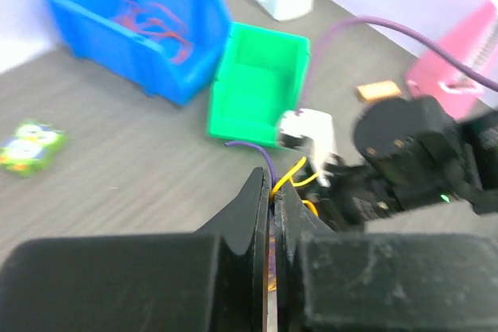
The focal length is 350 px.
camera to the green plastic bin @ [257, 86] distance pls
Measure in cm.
57.7 cm

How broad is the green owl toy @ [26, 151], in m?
0.056 m

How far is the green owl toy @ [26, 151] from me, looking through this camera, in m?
0.426 m

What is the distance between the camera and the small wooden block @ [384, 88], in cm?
61.5 cm

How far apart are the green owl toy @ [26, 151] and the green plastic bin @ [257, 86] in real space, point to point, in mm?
334 mm

